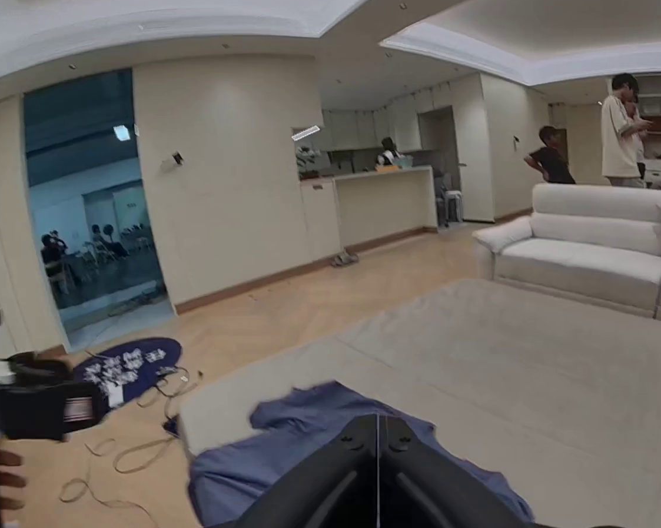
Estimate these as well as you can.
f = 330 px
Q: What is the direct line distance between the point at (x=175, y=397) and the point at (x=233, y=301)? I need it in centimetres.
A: 153 centimetres
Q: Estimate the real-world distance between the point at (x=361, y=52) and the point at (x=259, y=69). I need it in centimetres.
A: 115 centimetres
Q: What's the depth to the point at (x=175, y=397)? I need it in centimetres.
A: 160 centimetres
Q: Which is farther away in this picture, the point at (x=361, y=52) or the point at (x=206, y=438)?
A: the point at (x=361, y=52)
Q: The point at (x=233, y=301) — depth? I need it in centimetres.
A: 308 centimetres
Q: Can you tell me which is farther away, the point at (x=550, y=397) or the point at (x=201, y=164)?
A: the point at (x=201, y=164)
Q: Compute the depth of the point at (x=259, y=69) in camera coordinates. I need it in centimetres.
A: 293 centimetres
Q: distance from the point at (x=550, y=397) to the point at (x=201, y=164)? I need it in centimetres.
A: 305 centimetres
